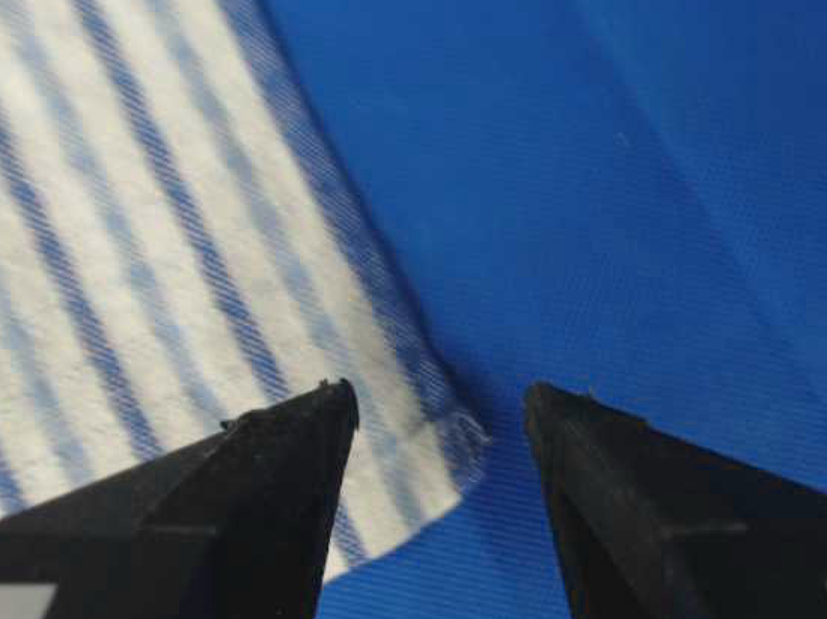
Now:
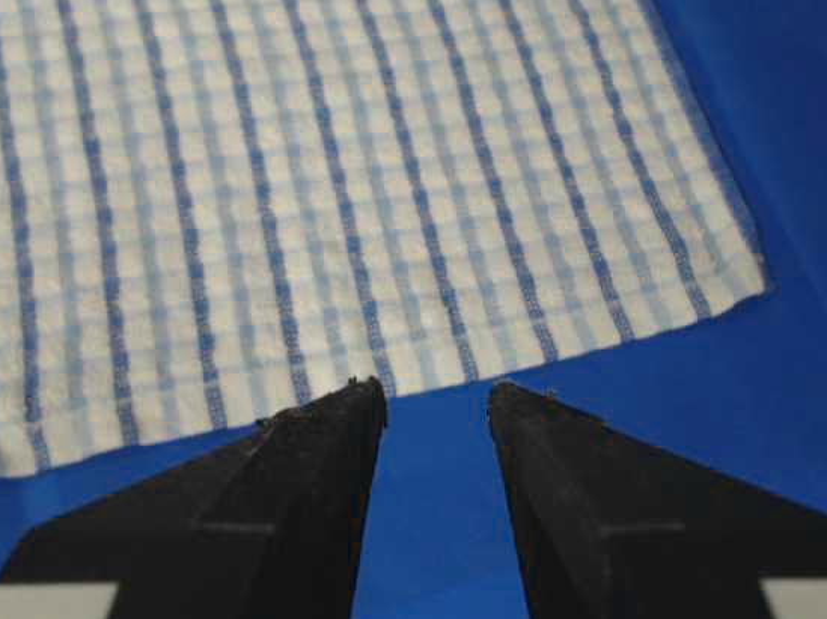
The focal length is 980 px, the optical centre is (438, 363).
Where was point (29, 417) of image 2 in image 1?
out of view
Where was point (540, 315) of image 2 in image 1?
[269, 371]
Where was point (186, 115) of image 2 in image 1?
out of view
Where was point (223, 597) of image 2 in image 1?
on the gripper
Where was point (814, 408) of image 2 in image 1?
[751, 421]
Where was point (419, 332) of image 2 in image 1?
[78, 455]
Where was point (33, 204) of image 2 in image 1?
out of view
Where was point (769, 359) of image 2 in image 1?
[665, 349]
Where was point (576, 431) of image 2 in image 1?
on the gripper
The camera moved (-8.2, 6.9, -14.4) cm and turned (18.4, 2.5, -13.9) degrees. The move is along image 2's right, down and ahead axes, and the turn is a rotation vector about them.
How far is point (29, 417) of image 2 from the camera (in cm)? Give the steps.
In image 1: out of view, so can't triangulate
Estimated depth ~ 29.7 cm
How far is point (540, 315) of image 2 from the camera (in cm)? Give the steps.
In image 1: (269, 371)
Lens distortion: small
With the camera's turn undone = (269, 371) rotated by (-18.4, -2.5, 13.9) degrees = (179, 646)
Shift in x = 179 - 540 = -361 px
Pixels from centre = 179 - 438 = -259 px
Depth = (focal length * move right - pixels from centre * move ahead) / shift = (980 * (-8.2) - (-259) * (-14.4)) / (-361) = (-8036 - 3729.6) / (-361) = -11765.6 / (-361) = 32.6 cm
